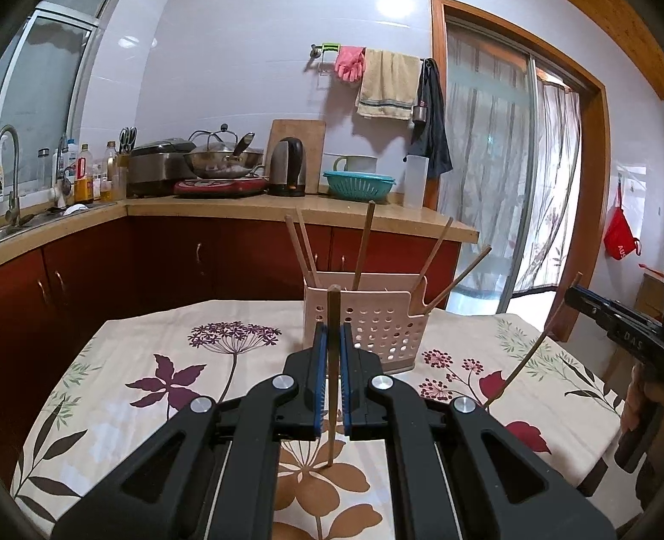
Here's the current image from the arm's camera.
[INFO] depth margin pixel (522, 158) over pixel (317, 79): 23.2 cm
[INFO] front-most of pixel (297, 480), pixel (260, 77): Pixel (297, 480)
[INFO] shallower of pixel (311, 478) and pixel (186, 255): Pixel (311, 478)
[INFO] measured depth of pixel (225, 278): 75.5 cm
